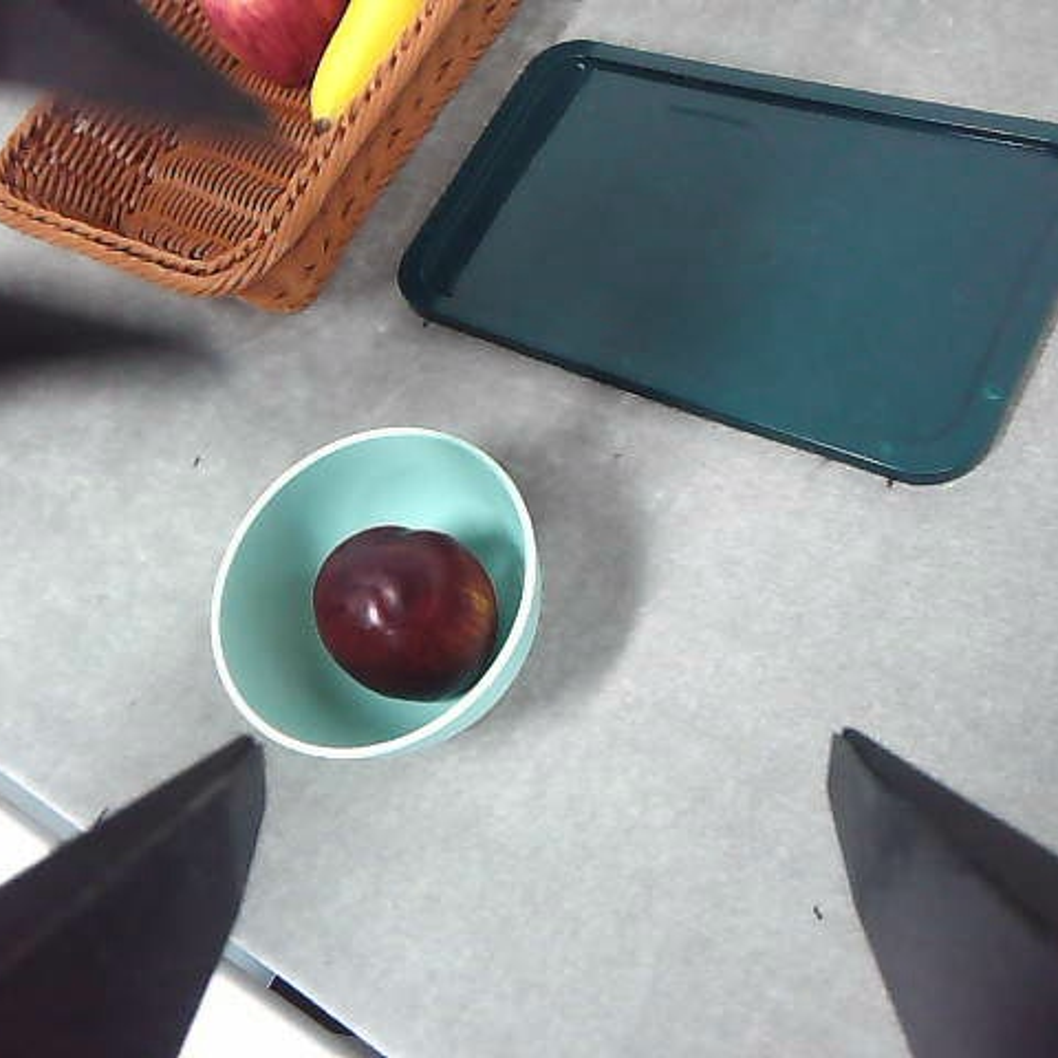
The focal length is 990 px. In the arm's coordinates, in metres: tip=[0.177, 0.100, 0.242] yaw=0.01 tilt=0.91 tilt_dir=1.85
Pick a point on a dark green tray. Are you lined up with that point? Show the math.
Dark green tray: at (772, 245)
Where the gripper would land, going straight down: (772, 947)
Gap right in the image: about 0.028 m
Gap up in the image: about 0.267 m
Image right, in the arm's axes = (cos(yaw), sin(yaw)) = (cos(0.01), sin(0.01)) = (1.000, 0.010)
Image up, in the arm's axes = (-sin(yaw), cos(yaw)) = (-0.010, 1.000)
Move = gap right * image right + gap up * image up = 0.028 * (1.000, 0.010) + 0.267 * (-0.010, 1.000) = (0.025, 0.267) m
New position = tip + move = (0.177, 0.100) + (0.025, 0.267) = (0.202, 0.367) m
Distance to move = sqrt(0.025^2 + 0.267^2) = 0.268 m
Lined up (within 0.02 m)? 0.268 >= 0.02, so no
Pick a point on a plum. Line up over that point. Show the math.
Plum: at (408, 611)
Where the gripper would land, going straight down: (772, 947)
Gap right in the image: about -0.100 m
Gap up in the image: about 0.098 m
Image right, in the arm's axes = (cos(yaw), sin(yaw)) = (cos(0.01), sin(0.01)) = (1.000, 0.010)
Image up, in the arm's axes = (-sin(yaw), cos(yaw)) = (-0.010, 1.000)
Move = gap right * image right + gap up * image up = -0.100 * (1.000, 0.010) + 0.098 * (-0.010, 1.000) = (-0.101, 0.097) m
New position = tip + move = (0.177, 0.100) + (-0.101, 0.097) = (0.076, 0.197) m
Distance to move = sqrt((-0.101)^2 + 0.097^2) = 0.140 m
Lined up before moving (within 0.02 m)? 0.140 >= 0.02, so no
